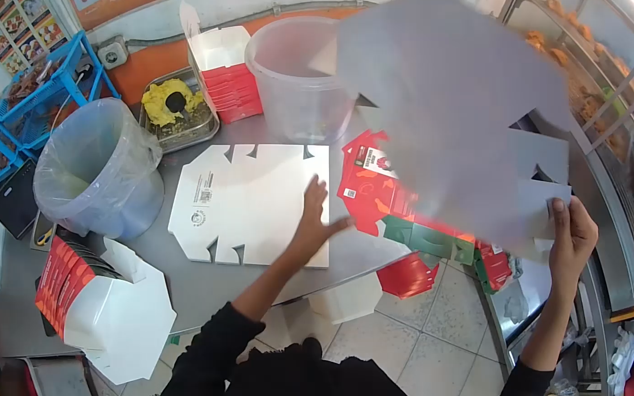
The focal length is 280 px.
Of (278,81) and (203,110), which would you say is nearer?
(278,81)

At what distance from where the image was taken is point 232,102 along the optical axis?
24.48 inches

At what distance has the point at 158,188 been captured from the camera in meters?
0.57

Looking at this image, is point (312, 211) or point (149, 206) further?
point (149, 206)

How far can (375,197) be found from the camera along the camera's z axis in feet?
1.99

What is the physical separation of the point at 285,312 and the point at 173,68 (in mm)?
1098

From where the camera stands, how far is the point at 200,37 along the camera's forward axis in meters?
0.58

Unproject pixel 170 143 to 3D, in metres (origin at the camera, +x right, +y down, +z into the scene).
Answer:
(-0.375, -0.142, 0.640)

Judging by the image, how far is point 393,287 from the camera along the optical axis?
1040 millimetres

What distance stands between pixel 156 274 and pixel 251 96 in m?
0.45

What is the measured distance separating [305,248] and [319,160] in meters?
0.30

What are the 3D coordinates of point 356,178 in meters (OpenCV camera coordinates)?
(0.090, -0.044, 0.627)

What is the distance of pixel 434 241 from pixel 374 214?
144 mm

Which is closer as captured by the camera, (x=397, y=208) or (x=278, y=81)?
(x=278, y=81)

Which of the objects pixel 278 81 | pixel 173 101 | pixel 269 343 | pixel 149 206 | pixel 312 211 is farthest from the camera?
pixel 269 343

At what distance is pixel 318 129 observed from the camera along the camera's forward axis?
2.016ft

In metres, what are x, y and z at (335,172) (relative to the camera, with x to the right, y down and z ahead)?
(0.043, -0.057, 0.629)

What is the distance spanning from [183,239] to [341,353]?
96.6 centimetres

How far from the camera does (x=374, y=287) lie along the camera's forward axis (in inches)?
40.06

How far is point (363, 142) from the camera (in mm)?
668

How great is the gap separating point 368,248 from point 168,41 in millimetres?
761

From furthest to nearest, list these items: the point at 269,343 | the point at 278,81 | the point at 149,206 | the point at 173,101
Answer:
1. the point at 269,343
2. the point at 173,101
3. the point at 149,206
4. the point at 278,81

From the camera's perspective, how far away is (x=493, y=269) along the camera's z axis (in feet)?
3.72
